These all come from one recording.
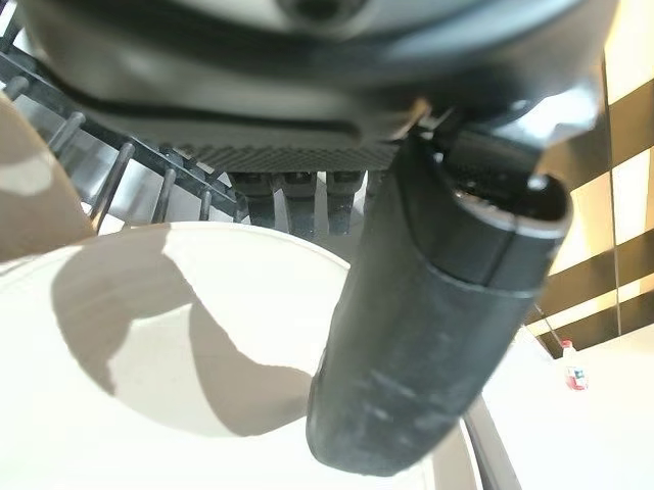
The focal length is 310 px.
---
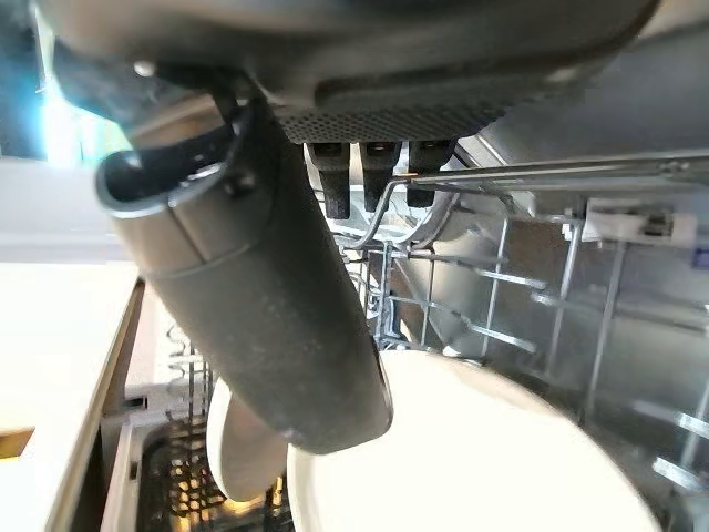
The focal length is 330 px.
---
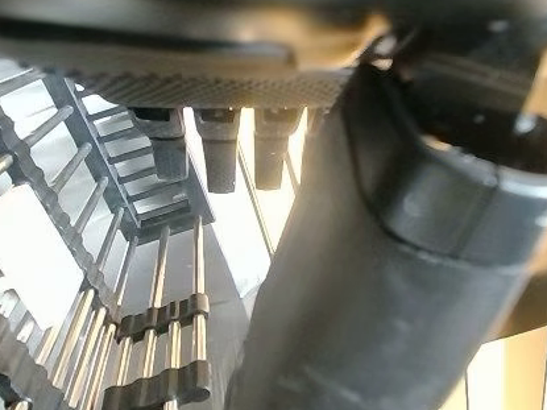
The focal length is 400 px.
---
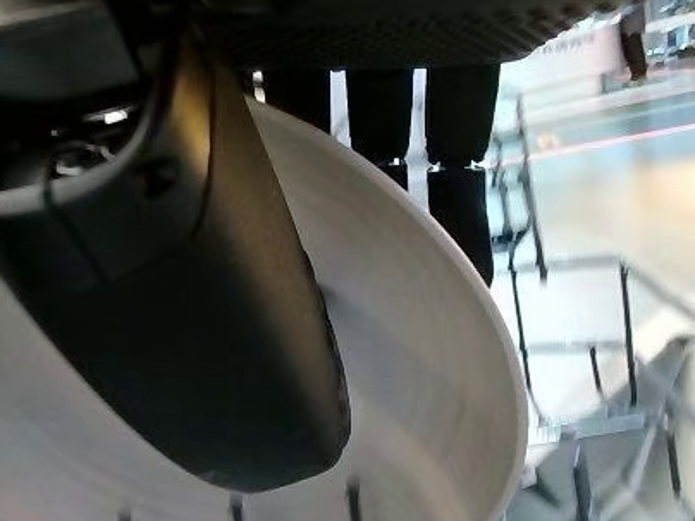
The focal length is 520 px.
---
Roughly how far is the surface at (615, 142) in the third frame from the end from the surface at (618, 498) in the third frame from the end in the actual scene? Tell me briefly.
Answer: Looks like 0.147 metres.
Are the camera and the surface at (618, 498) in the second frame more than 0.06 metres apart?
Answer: Yes
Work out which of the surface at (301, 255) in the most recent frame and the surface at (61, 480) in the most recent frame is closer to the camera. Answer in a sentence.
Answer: It looks like the surface at (301, 255) in the most recent frame is nearer.
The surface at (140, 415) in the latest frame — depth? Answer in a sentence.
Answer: It's roughly 0.081 metres from the lens.
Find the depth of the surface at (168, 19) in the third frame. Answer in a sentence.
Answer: It's 0.049 metres away.
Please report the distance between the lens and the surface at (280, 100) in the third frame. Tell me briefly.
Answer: About 0.082 metres from the camera.
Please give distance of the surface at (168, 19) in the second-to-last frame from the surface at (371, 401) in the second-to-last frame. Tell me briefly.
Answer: Just about 0.063 metres.
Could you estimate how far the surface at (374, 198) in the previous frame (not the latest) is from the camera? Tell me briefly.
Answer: About 0.050 metres.
